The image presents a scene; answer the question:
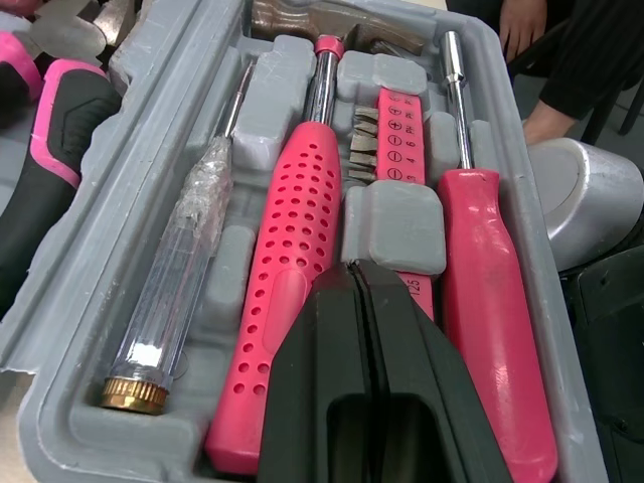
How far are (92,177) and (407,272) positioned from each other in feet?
0.272

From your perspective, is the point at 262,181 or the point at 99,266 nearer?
the point at 99,266

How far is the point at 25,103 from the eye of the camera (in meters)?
0.122

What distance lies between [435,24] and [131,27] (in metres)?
0.124

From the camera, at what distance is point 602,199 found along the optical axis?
0.240 meters

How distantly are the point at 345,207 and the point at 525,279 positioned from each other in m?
0.054

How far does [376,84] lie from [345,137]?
0.025 meters

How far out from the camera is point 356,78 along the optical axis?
0.469 ft

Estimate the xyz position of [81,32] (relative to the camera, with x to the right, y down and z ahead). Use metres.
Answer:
(-0.077, -0.068, 0.127)

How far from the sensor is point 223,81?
0.425ft

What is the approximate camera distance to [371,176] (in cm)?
12.4

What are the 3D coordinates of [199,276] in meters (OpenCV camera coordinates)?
(-0.029, 0.009, 0.098)

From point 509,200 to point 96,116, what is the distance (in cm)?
12.7

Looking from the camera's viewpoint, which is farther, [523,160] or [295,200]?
[523,160]

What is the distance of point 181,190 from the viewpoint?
10.8 centimetres

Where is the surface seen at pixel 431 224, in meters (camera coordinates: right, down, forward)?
(0.031, -0.005, 0.109)

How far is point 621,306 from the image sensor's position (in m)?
0.177

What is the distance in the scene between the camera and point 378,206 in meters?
0.109

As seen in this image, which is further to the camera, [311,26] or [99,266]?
[311,26]

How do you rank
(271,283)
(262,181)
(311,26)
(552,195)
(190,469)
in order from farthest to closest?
(552,195) → (311,26) → (262,181) → (271,283) → (190,469)

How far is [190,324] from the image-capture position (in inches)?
3.64

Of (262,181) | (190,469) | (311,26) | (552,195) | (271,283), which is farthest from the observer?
(552,195)

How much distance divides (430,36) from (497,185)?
9.1cm
